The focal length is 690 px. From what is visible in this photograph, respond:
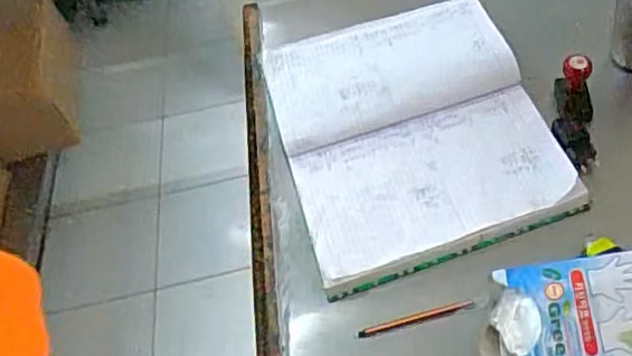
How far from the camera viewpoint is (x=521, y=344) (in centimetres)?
64.2

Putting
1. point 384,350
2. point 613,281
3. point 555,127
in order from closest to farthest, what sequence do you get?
point 613,281 < point 384,350 < point 555,127

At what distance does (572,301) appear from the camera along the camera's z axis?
62.8 centimetres

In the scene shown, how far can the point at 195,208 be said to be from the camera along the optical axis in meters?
1.963

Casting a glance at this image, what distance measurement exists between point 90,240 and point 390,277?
57.59 inches

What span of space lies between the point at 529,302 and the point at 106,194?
166.6cm

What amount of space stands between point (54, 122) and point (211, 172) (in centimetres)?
39.2

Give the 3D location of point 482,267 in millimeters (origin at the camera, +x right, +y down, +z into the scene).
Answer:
(176, 95, 711)

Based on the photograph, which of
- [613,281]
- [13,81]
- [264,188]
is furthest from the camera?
[13,81]

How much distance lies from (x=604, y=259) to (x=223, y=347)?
4.169ft

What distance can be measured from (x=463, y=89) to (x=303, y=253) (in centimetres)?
27.0

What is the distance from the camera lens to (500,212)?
728mm

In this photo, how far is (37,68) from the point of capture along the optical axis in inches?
68.64

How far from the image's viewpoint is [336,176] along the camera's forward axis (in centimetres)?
83.6

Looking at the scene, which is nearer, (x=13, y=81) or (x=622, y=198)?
(x=622, y=198)

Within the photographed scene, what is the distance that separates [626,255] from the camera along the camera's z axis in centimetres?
63.8

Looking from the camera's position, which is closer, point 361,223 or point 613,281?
point 613,281

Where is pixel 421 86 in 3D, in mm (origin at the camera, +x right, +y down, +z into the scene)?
(128, -111, 826)

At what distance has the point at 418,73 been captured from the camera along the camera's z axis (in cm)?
82.6

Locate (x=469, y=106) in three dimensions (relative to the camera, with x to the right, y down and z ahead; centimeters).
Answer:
(18.5, -8.6, 81.0)

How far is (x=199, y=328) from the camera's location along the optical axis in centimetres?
177.4

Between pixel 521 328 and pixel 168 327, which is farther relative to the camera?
pixel 168 327

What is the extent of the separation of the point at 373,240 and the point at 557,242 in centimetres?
20.0
